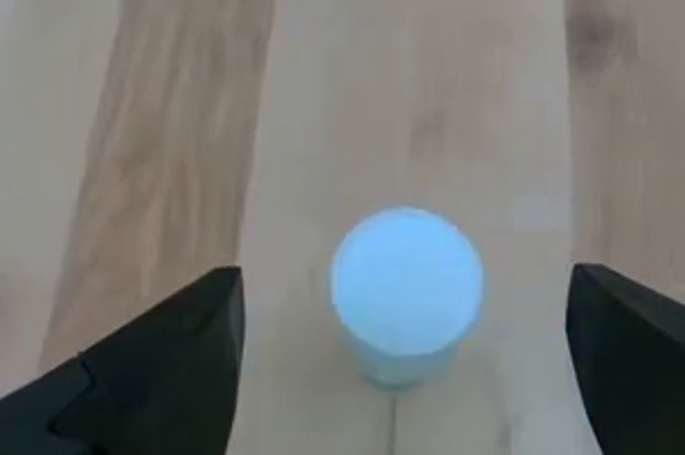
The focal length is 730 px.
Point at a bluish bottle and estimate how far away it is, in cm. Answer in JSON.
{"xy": [404, 293], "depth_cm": 12.4}
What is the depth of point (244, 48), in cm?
21.7
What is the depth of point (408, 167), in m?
0.20
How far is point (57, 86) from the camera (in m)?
0.21
